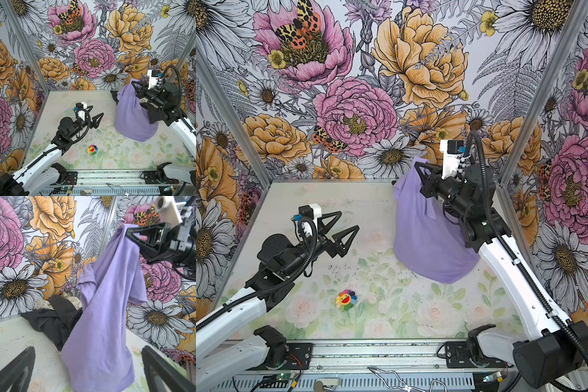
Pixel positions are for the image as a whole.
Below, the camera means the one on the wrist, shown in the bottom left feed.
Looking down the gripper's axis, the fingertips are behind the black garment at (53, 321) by three hundred nineteen millimetres.
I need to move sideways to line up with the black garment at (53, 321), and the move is one hundred fifty-four millimetres left.
